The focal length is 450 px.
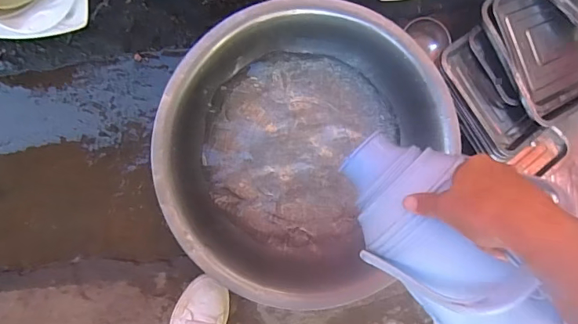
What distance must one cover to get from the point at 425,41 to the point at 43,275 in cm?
96.1

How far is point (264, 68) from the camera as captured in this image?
947 millimetres

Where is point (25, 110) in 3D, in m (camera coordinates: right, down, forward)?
(-0.523, -0.103, 0.915)

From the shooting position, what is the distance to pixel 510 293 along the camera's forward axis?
1.225ft

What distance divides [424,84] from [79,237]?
775mm

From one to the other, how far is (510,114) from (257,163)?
0.562m

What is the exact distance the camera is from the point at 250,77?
0.949 m

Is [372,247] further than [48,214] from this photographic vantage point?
No

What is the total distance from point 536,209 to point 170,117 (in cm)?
61.6

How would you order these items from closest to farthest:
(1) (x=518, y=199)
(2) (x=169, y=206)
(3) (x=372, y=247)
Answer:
(1) (x=518, y=199)
(3) (x=372, y=247)
(2) (x=169, y=206)

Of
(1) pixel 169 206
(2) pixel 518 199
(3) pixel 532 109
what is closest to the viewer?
(2) pixel 518 199

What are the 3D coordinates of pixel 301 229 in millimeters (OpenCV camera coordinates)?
(28, 147, 982)

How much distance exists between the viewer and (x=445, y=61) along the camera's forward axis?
0.901 m

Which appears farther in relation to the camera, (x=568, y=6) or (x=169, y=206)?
(x=568, y=6)

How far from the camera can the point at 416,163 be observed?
47.1cm

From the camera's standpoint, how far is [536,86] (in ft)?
3.193

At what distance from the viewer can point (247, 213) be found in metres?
0.967

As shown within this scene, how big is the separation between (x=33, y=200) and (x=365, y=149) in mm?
772

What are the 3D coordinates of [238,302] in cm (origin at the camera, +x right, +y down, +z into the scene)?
(-10.8, 30.0, 97.4)

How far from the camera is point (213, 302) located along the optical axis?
36.33 inches

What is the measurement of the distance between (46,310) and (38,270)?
86 millimetres

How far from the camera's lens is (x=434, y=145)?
916mm
